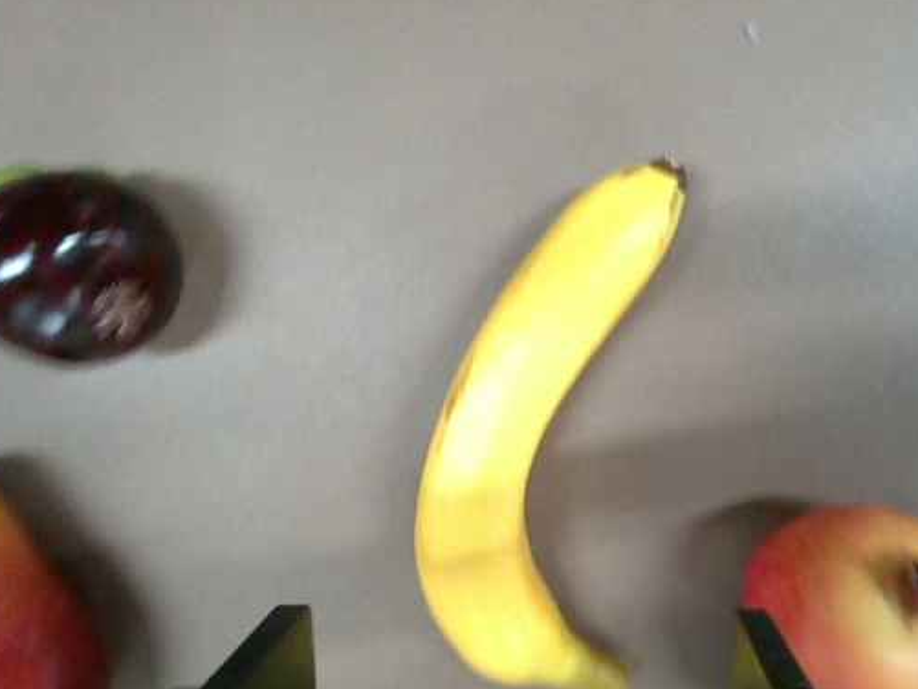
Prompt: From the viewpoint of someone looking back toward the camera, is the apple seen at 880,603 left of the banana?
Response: yes

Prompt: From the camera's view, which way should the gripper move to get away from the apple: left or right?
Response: left

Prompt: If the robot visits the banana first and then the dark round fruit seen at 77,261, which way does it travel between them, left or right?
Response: left

